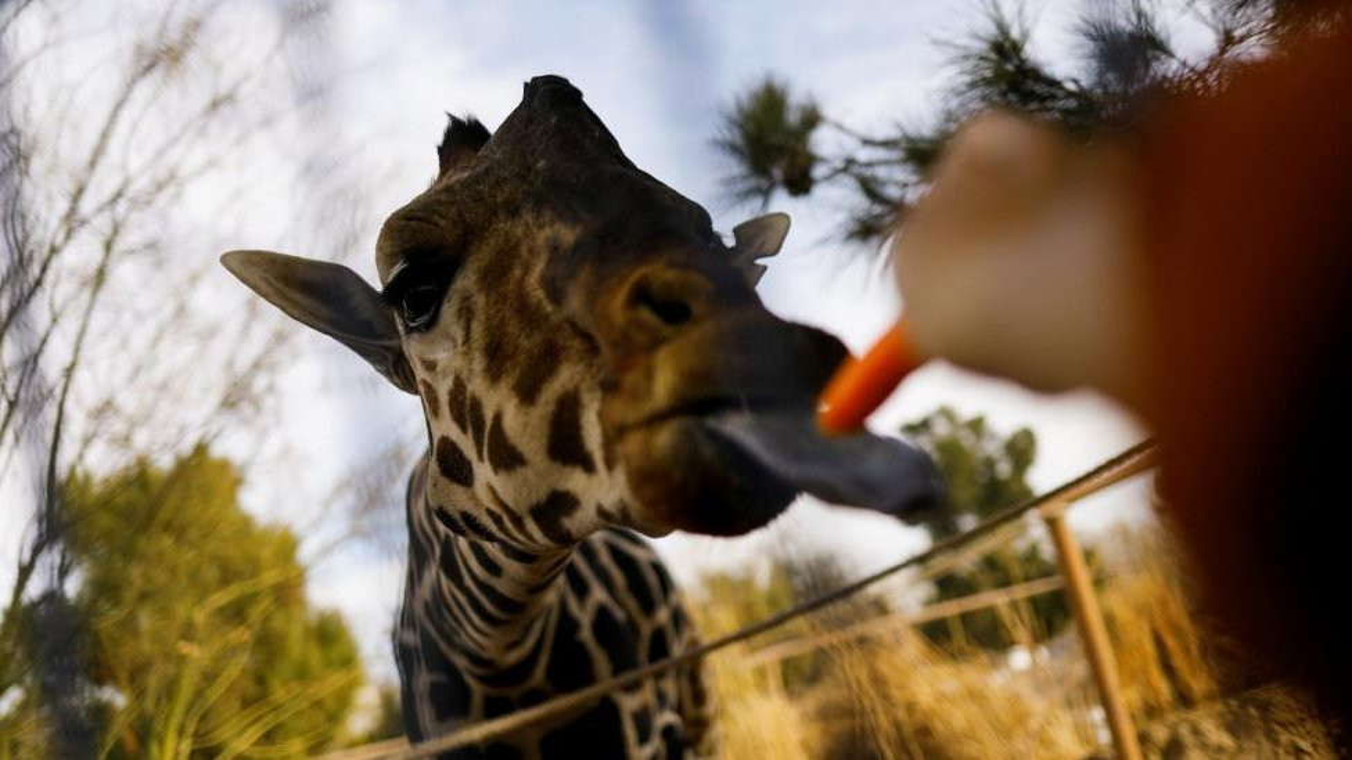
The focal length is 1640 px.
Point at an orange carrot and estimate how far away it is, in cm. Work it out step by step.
Pixel: (866, 382)
Edges: (822, 431), (909, 337)
Size in pixels = √((909 − 822)² + (431 − 337)²) = 128 px
True size ≈ 7.0 cm
Distance = focal length × true size / size in pixels = 1640 × 7.0 / 128 = 89.7 cm
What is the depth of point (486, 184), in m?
1.314
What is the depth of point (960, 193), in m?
0.848
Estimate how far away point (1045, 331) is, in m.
0.838
